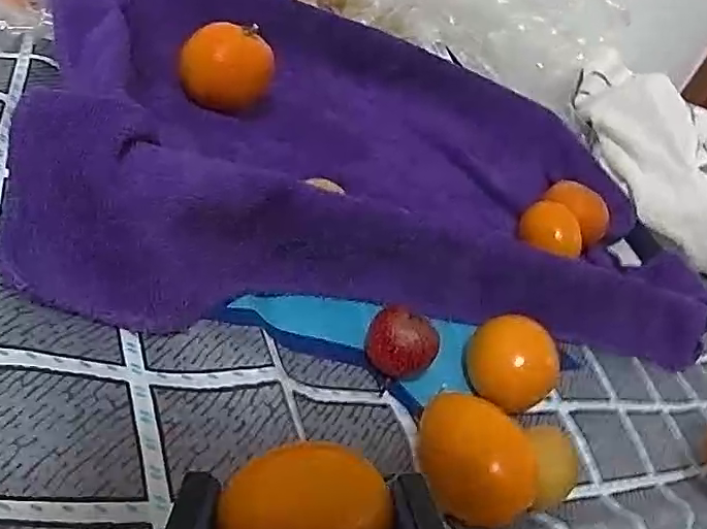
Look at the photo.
Operator: How far does the oval orange at pixel <511, 361> lie from the point of view of this shot? A rough figure will do. Write numbers in words.
Robot: Two hundred nine millimetres
Operator: Judging by the image, how wide do you think the red fruit at pixel <403, 342> is? A rough figure will do. Write numbers in words.
Robot: Twenty-three millimetres
Operator: the depth at the purple towel? A rough figure will do. Write numbers in words.
Robot: One hundred fifty-nine millimetres
